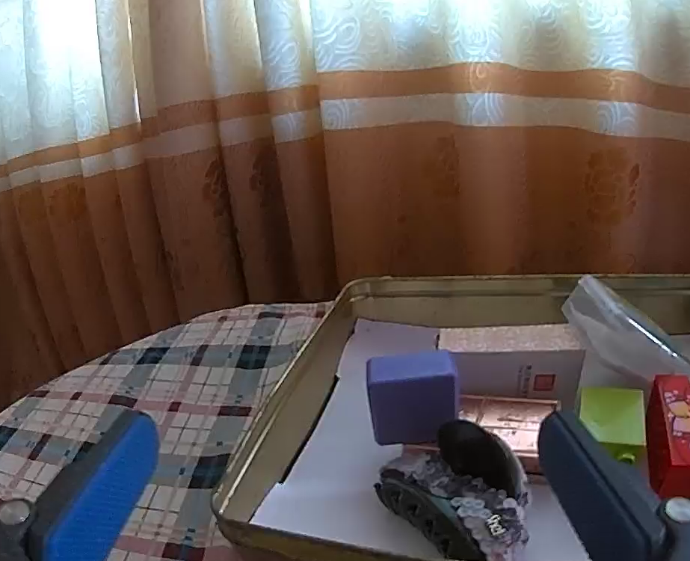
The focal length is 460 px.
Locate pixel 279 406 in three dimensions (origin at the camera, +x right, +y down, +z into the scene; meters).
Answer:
(-0.031, 0.060, 0.211)

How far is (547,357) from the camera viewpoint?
0.693 feet

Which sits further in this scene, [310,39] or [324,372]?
[310,39]

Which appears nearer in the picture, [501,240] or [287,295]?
[501,240]

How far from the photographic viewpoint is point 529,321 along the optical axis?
0.283 metres

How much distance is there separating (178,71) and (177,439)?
0.466m

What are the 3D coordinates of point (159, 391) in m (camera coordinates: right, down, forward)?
(-0.127, 0.076, 0.289)

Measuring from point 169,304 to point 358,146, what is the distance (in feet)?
1.401

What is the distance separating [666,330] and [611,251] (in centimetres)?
18.5

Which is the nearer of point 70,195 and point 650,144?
point 650,144

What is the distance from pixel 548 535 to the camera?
15.5cm

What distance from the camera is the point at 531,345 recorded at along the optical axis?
0.710 feet

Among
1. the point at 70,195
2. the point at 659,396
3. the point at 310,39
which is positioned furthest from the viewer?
the point at 70,195

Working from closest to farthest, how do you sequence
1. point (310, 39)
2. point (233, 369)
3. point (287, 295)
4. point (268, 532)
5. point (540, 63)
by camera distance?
point (268, 532), point (233, 369), point (540, 63), point (310, 39), point (287, 295)

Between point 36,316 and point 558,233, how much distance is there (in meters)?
1.147

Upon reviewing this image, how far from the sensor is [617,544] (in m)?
0.062

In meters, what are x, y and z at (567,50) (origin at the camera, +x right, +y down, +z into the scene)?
(0.241, -0.250, 0.407)

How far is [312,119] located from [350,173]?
0.082 m

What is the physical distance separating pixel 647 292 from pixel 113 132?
27.49 inches

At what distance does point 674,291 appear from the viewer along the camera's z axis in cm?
24.4

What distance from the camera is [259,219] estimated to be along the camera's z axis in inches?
24.04

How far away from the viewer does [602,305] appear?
0.652 ft

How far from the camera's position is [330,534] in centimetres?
17.5
